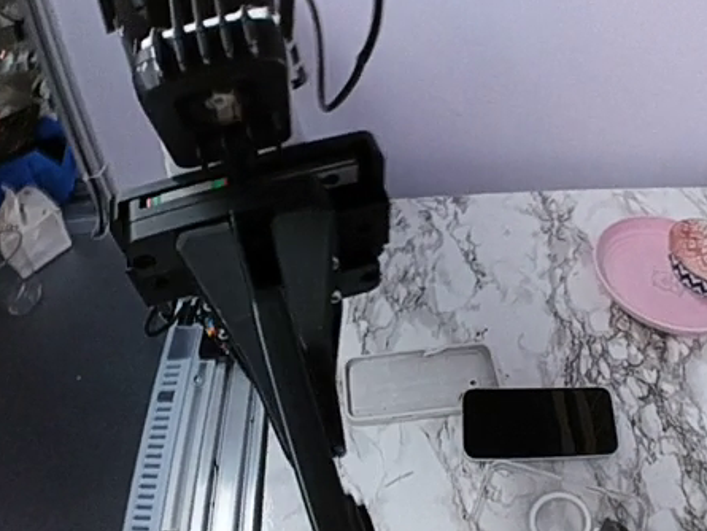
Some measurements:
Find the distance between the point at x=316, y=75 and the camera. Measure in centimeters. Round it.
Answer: approx. 69 cm
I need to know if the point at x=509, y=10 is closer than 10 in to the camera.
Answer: nope
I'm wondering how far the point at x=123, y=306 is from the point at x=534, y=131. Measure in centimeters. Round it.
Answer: approx. 61 cm
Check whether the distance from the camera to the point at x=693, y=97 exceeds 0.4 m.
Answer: yep
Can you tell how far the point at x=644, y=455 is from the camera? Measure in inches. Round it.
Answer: approx. 17 in
